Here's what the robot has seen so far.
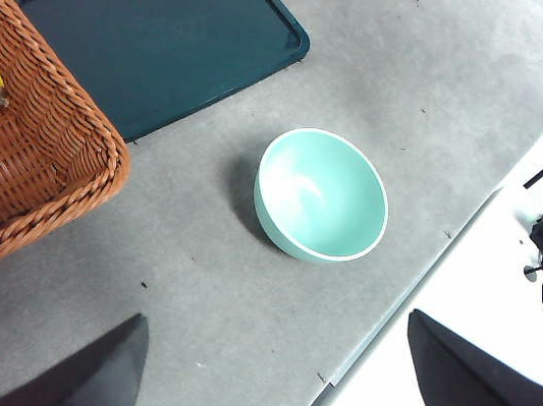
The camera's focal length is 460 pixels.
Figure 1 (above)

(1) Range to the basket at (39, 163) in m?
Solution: Approx. 0.349 m
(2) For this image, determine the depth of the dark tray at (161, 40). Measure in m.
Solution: Approx. 0.446 m
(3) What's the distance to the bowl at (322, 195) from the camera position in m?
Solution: Approx. 0.450 m
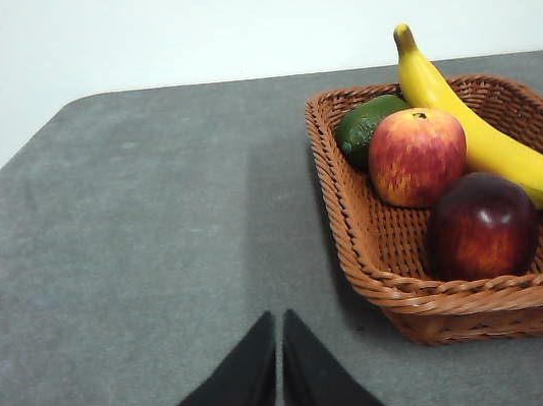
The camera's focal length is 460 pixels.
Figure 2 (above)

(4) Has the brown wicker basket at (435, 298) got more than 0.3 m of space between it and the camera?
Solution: No
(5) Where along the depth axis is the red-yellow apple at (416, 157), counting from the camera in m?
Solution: Approx. 0.319 m
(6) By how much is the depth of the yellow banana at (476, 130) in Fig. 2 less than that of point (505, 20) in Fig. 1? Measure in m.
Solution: 0.372 m
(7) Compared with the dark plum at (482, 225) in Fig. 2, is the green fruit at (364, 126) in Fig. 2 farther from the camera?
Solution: Yes
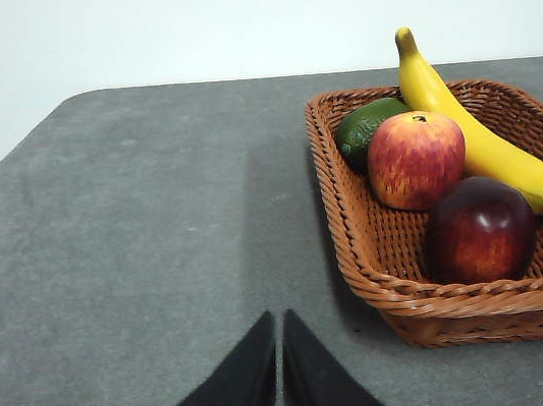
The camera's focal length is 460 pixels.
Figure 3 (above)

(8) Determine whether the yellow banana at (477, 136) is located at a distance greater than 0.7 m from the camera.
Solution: No
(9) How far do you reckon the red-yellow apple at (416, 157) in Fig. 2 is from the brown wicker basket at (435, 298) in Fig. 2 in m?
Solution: Approx. 0.138 m
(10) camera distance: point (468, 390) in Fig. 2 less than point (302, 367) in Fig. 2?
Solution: No
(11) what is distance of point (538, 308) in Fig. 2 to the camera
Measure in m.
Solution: Approx. 0.228 m
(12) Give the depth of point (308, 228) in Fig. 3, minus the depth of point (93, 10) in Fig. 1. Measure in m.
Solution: -0.067 m
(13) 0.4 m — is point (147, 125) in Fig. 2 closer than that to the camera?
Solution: No
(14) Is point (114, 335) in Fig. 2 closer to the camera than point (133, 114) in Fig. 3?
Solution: Yes
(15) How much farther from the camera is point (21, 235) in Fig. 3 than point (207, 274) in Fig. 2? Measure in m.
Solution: 0.055 m
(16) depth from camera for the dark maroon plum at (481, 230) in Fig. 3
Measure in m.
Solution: Approx. 0.249 m
